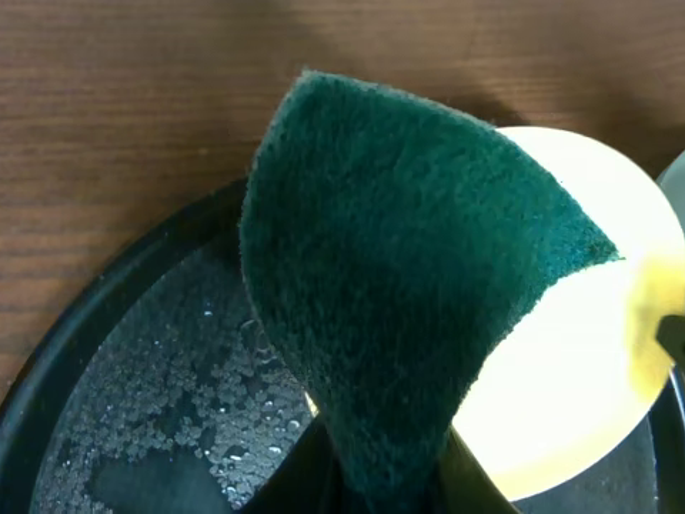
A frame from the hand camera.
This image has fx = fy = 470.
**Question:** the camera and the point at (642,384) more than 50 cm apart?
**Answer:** Nope

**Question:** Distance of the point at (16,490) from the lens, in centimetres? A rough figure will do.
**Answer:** 19 cm

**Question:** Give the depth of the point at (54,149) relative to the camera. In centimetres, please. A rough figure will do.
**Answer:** 22 cm

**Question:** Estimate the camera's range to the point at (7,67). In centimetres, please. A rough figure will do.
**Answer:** 22 cm

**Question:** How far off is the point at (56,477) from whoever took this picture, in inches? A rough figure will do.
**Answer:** 8 in

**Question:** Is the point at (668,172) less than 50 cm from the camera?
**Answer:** Yep

